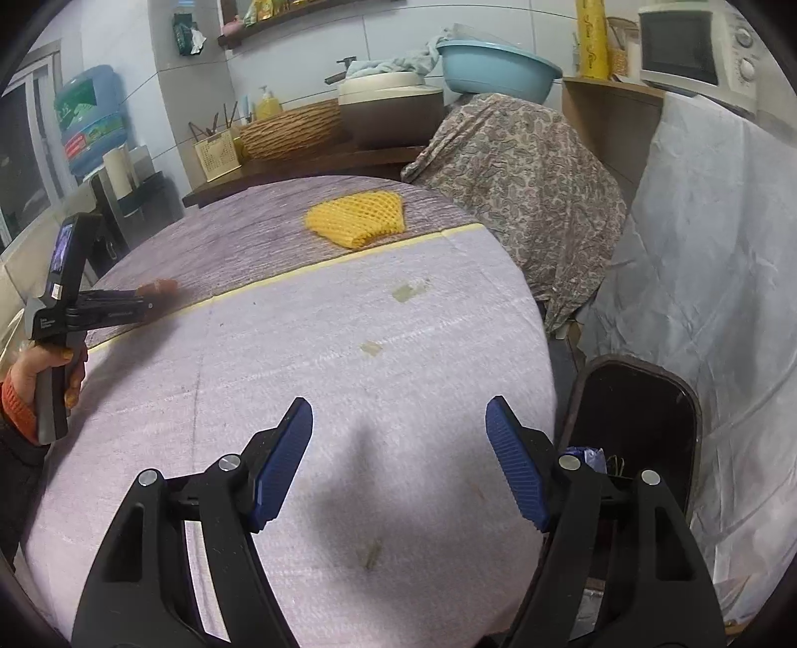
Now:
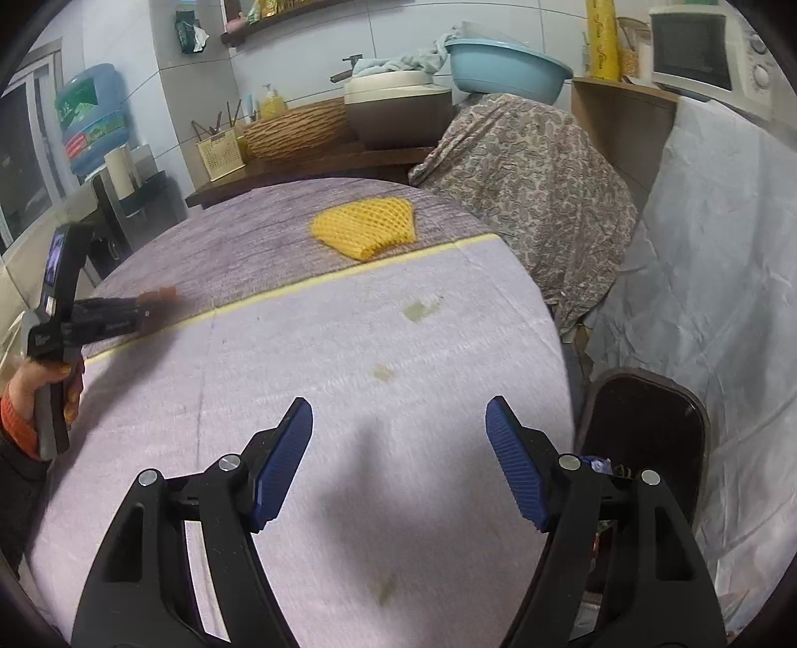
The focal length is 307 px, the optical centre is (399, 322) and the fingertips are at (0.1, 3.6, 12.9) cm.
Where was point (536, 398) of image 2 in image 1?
[518, 370]
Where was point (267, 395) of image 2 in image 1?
[262, 371]
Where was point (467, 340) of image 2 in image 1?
[452, 317]
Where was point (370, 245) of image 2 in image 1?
[360, 234]
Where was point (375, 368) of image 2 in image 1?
[364, 343]
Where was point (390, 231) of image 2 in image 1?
[380, 222]
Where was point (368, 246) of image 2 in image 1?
[359, 235]
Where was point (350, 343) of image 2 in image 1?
[342, 322]
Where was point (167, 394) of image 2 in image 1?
[166, 376]
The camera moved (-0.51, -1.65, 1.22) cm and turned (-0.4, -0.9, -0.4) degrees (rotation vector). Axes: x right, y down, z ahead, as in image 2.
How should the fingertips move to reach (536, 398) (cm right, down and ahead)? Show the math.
Same point in image 1: (518, 370)
Lens distortion: too large to triangulate
Depth ≈ 16.5 cm
Right of the camera ≈ 8.2 cm
Down from the camera ≈ 4.5 cm
From the fingertips = (right, down, depth) - fingertips = (8.2, 4.5, 16.5) - (0.1, 3.6, 12.9) = (8.1, 0.9, 3.6) cm
Between the fingers? no
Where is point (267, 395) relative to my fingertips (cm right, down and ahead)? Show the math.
Same point in image 1: (262, 371)
Lens distortion: too large to triangulate
Depth ≈ 19.1 cm
Right of the camera ≈ -8.9 cm
Down from the camera ≈ 5.0 cm
From the fingertips = (right, down, depth) - fingertips = (-8.9, 5.0, 19.1) - (0.1, 3.6, 12.9) = (-9.0, 1.4, 6.2) cm
Between the fingers? no
